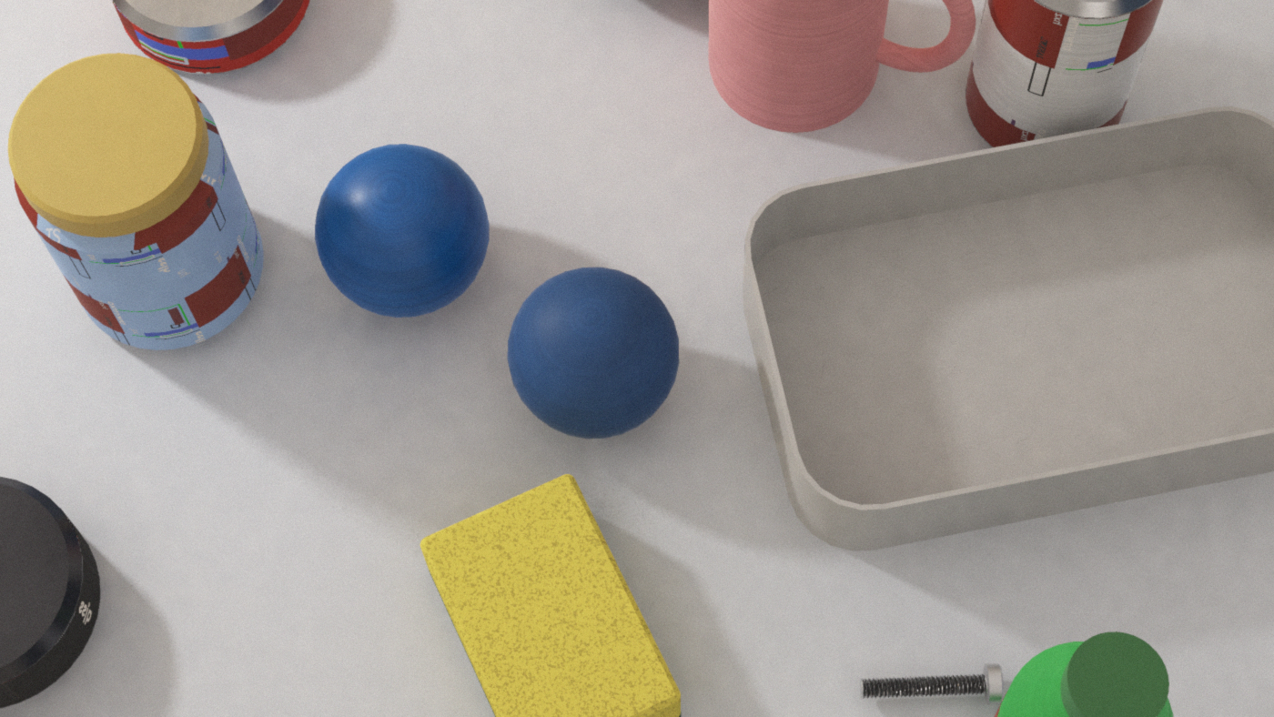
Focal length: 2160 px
For this image, determine the depth of the ball near [593, 352].

Its depth is about 0.804 meters.

What's the camera's distance to the bolt near [939, 685]?

I'd say 0.805 meters.

Is the jar near [136, 200] nearer the camera than the point at [225, 139] is?

Yes.

How far apart are the ball near [593, 352] and the bolt near [939, 685] in real space, point to point?

0.179 meters

In three-dimensional space, how far apart are the point at [1195, 335] and the point at [601, 225]?

Somewhere around 0.245 meters.

the depth at the point at [174, 22]?

I'd estimate 0.901 meters.

